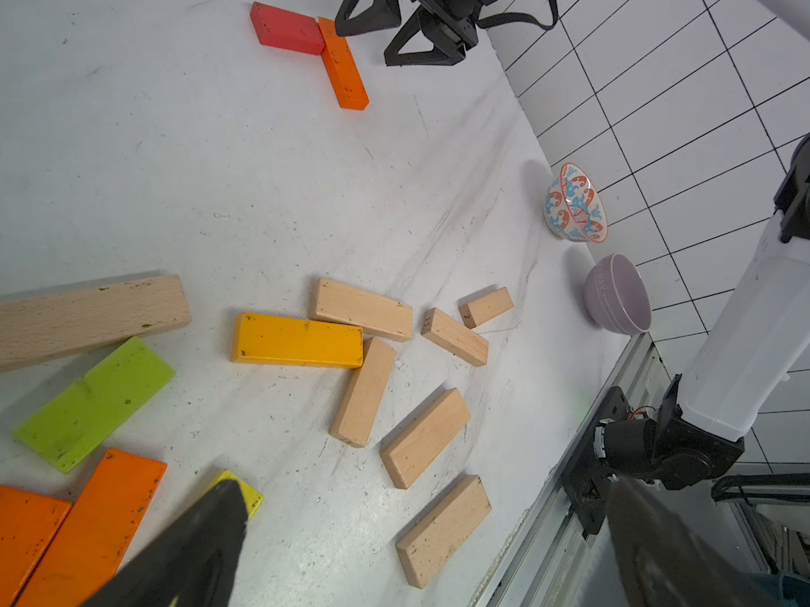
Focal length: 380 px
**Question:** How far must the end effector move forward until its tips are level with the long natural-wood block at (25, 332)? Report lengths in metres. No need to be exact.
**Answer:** Approx. 0.09 metres

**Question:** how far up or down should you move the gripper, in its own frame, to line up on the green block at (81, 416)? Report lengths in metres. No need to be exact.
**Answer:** 0.05 metres down

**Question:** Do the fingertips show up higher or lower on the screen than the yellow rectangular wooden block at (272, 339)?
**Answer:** Lower

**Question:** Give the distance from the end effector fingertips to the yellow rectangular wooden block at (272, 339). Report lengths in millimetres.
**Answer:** Approx. 186 millimetres

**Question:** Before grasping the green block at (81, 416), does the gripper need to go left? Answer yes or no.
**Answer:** Yes

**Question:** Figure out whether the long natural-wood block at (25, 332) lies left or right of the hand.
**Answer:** Left

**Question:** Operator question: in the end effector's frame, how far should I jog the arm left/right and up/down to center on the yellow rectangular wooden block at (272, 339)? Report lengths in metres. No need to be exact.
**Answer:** 0.10 metres left; 0.06 metres down

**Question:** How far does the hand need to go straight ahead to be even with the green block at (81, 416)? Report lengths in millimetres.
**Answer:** Approx. 75 millimetres

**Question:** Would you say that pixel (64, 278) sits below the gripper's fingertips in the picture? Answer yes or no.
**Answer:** No

